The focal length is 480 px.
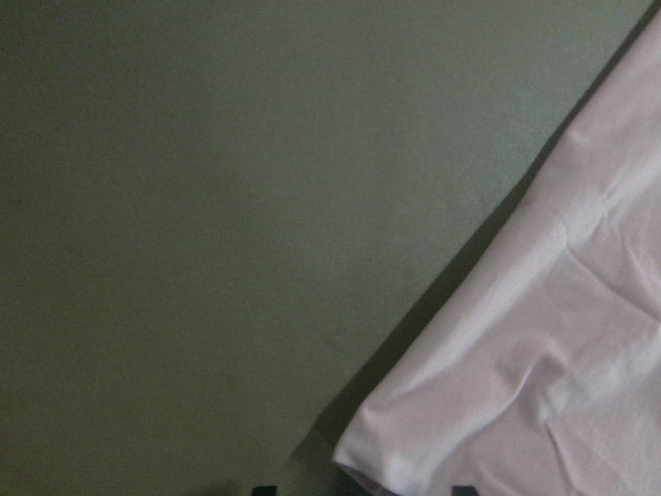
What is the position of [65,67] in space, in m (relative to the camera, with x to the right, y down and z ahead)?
(-0.084, -0.058, 0.152)

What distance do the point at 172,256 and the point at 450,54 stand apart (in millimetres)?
127

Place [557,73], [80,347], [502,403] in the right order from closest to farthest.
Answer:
[80,347]
[502,403]
[557,73]

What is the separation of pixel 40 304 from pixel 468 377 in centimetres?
14.1

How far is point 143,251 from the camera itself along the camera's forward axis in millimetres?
155

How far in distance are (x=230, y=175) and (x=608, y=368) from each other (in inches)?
6.29

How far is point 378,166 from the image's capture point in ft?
0.573

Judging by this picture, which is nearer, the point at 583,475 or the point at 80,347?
the point at 80,347

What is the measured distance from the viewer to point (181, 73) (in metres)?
0.160

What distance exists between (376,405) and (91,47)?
148 millimetres

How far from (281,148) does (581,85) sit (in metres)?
0.128

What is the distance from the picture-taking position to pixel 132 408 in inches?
5.95

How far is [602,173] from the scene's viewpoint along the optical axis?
195 millimetres

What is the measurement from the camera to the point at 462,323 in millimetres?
171

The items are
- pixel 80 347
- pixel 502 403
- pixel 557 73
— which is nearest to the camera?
pixel 80 347

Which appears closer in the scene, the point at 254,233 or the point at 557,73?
the point at 254,233

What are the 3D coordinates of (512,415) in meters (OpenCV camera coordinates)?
(0.065, 0.059, 0.172)

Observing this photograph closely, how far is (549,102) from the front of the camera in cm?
19.3

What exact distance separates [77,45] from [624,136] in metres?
0.209

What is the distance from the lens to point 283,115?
0.168 meters

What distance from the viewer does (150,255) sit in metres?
0.155

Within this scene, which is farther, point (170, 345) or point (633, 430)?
point (633, 430)

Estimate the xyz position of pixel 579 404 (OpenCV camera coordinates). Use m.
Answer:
(0.093, 0.057, 0.179)
